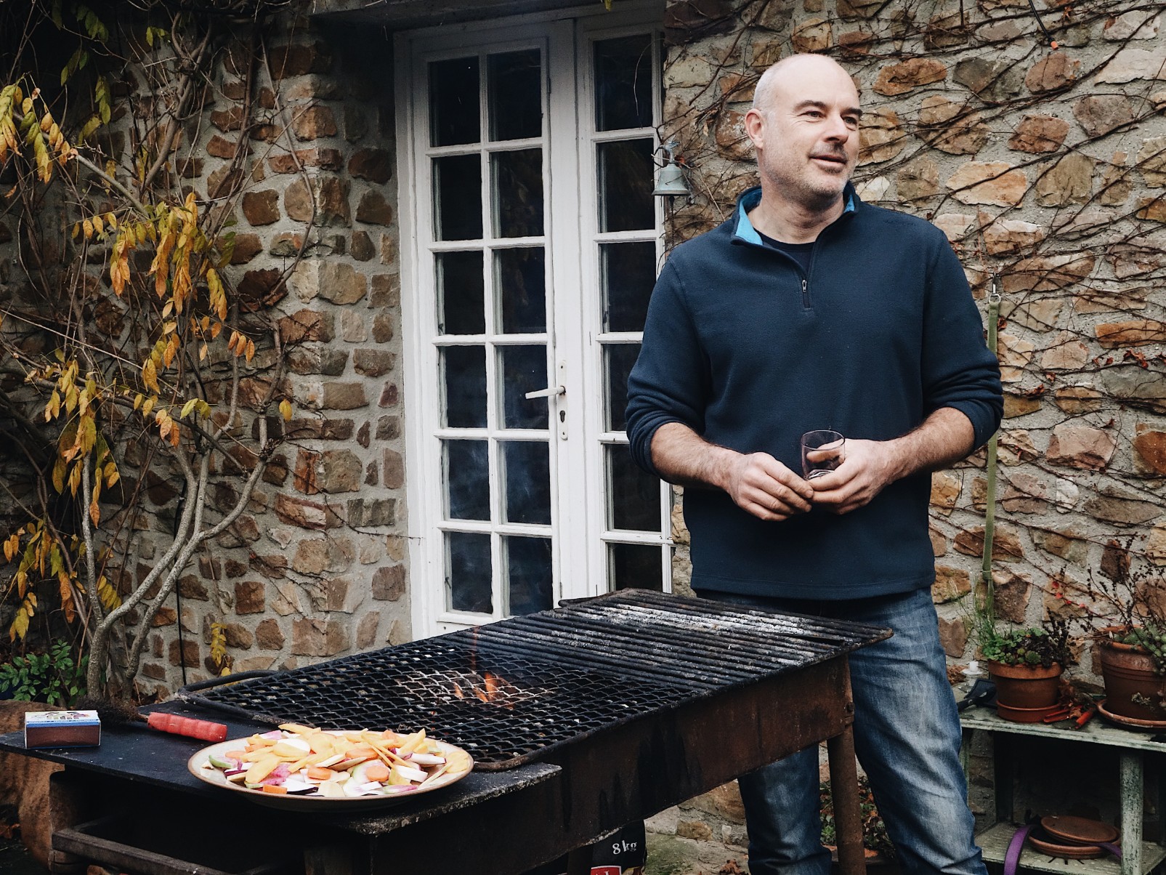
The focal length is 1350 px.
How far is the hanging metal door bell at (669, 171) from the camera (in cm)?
418.8
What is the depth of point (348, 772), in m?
1.617
